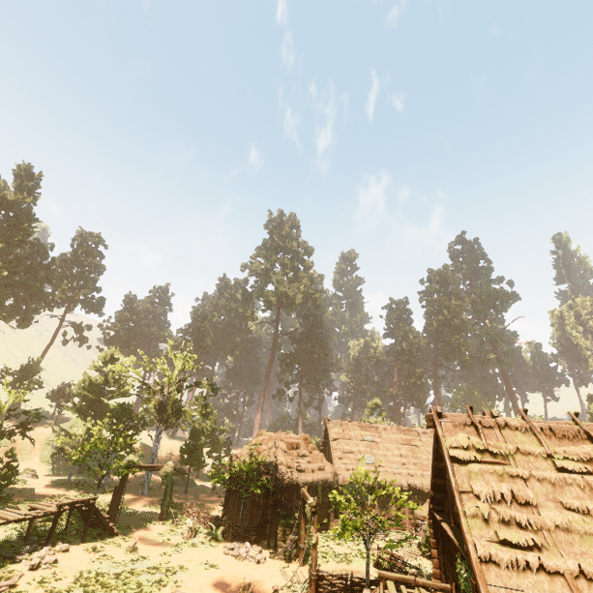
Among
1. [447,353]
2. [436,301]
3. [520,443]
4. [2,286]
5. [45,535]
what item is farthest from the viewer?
[436,301]

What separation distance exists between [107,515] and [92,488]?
14.2 metres

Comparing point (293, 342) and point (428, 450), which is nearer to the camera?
point (428, 450)

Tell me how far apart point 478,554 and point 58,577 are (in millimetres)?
16310

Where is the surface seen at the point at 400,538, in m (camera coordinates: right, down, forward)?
(7.64, 17.73, 22.69)

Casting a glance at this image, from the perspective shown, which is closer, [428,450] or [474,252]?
[428,450]

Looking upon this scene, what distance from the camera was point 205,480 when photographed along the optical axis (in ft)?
128

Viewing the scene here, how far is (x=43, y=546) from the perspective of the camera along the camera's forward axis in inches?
573

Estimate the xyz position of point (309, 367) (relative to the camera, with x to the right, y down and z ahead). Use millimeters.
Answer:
(2782, 15786, 68617)

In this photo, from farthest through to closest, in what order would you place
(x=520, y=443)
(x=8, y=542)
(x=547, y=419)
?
(x=547, y=419), (x=8, y=542), (x=520, y=443)

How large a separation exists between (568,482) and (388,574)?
260 inches

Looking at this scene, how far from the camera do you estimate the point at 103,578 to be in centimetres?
1325

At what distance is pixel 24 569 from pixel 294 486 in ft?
49.8

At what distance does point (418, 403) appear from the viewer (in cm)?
6353

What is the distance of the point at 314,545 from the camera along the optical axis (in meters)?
14.2

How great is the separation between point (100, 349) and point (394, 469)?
53.5 m

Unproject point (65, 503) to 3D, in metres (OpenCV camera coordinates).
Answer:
(-11.75, 10.55, 15.53)

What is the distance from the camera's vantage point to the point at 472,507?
949 cm

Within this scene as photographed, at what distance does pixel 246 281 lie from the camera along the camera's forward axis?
73849mm

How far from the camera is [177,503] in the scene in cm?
2760

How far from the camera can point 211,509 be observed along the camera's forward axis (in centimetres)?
2728

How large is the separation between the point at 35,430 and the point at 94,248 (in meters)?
30.4
